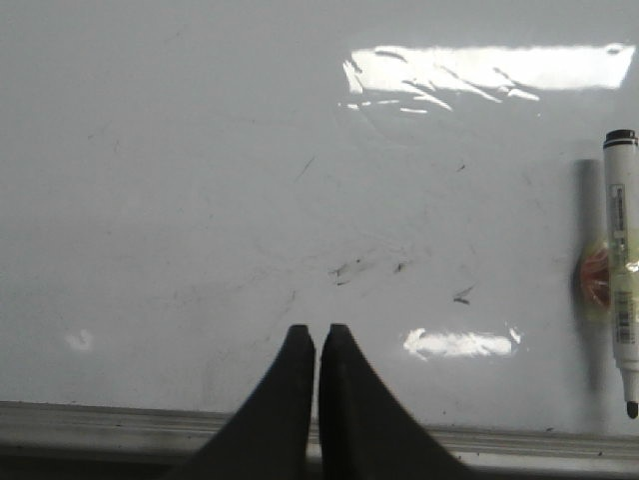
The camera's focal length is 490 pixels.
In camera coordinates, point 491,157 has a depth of 0.26 m.
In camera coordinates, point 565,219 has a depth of 0.26 m.
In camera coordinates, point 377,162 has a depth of 0.26 m.
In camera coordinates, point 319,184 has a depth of 0.25 m.
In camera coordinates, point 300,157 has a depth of 0.26 m.
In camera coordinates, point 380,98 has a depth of 0.26 m.
